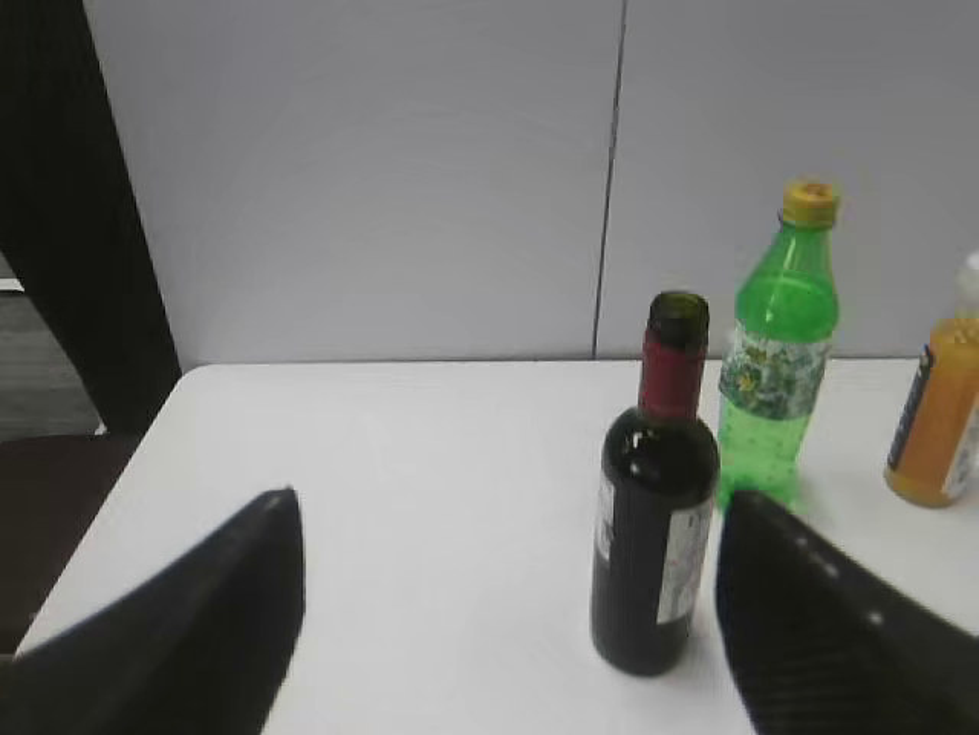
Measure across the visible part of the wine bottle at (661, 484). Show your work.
Real size: about 5.4 cm
Edges: (602, 479), (715, 489)
Apparent size = sqrt((715 - 602)^2 + (489 - 479)^2) = 113 px
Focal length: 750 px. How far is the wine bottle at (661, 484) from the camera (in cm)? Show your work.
Depth = focal length * real size / apparent size = 750 * 5.4 / 113 = 35.8 cm
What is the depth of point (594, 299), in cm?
68.9
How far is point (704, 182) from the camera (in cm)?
62.8
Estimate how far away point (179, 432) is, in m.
0.595
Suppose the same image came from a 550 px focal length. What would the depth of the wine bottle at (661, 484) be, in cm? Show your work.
Depth = focal length * real size / apparent size = 550 * 5.4 / 113 = 26.3 cm
